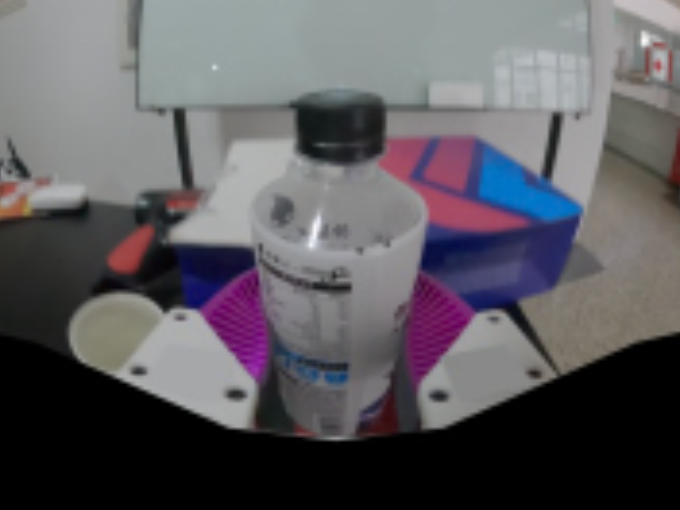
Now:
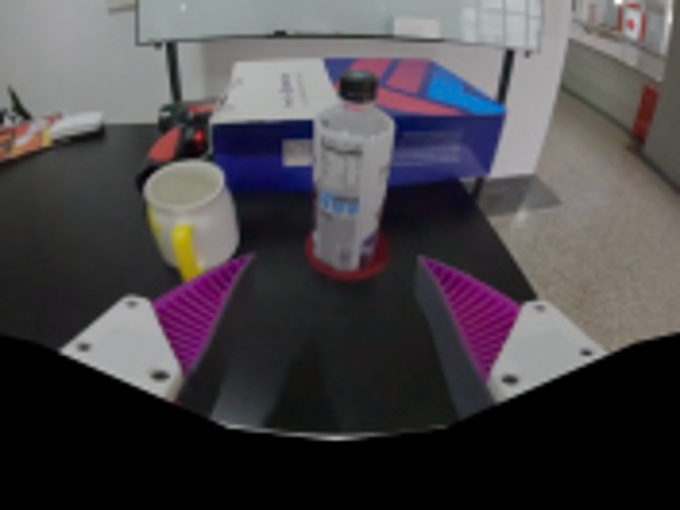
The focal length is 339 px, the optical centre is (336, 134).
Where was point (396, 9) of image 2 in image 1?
[430, 74]
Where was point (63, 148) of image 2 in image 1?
[43, 221]
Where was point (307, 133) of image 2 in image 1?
hidden
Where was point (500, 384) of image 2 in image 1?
on the gripper
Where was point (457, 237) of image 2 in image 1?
hidden
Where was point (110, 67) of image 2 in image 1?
[122, 128]
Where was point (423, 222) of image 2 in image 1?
hidden
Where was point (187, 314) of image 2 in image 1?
on the gripper
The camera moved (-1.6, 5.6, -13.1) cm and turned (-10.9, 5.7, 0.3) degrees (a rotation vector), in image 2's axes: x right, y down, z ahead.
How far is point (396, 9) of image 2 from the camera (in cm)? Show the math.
Match in image 1: (430, 74)
Lens distortion: too large to triangulate
Estimated depth ≈ 85.3 cm
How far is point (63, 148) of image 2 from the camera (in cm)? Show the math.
Match in image 1: (43, 221)
Lens distortion: too large to triangulate
Estimated depth ≈ 48.7 cm
